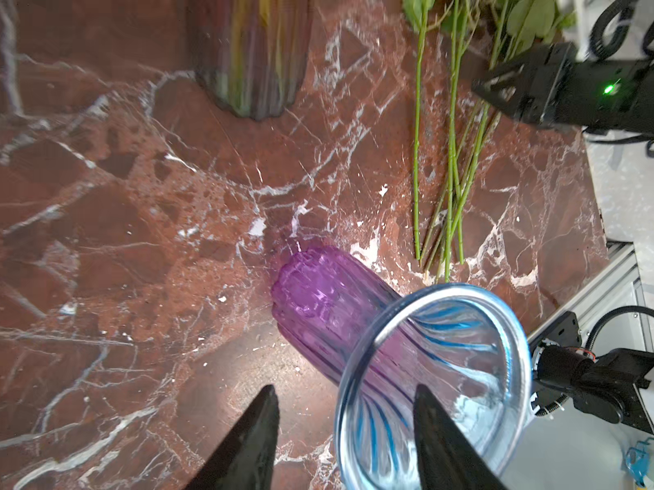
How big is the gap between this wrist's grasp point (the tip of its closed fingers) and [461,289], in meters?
0.063

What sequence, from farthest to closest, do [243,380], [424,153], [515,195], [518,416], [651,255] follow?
[651,255] > [515,195] > [424,153] > [243,380] > [518,416]

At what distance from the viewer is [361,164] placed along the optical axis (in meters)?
0.332

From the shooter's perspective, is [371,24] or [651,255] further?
[651,255]

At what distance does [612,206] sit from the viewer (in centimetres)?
51.3

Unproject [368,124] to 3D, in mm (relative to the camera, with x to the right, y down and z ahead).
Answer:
(51, -137, 332)

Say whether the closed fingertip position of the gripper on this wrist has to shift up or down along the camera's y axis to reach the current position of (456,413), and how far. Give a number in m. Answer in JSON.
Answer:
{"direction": "down", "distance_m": 0.035}

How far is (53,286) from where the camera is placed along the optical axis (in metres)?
0.254

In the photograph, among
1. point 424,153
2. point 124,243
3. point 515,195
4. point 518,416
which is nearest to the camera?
point 518,416

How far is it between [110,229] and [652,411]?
0.599 m

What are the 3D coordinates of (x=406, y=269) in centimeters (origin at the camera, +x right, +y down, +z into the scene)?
(10.7, 3.1, 36.0)

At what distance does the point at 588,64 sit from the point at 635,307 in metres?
0.447

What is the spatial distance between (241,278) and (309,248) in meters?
0.079

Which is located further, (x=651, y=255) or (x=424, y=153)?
(x=651, y=255)

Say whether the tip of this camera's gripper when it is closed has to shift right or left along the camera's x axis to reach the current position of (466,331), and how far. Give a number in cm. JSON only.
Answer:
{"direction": "right", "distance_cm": 6.6}

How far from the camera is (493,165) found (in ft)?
1.297

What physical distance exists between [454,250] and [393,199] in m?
0.121

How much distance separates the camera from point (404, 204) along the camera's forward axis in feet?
1.160

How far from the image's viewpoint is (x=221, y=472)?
0.062 m

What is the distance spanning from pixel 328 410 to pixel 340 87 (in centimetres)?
36.3

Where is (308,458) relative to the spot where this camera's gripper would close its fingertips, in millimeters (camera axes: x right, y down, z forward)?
(-27, 191, 239)

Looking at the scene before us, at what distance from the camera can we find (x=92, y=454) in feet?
0.888

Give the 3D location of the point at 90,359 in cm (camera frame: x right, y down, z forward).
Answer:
(-21.3, 9.7, 26.5)

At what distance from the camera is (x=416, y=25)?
0.333 meters

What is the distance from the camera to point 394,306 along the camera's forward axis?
108 mm

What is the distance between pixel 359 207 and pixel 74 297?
287mm
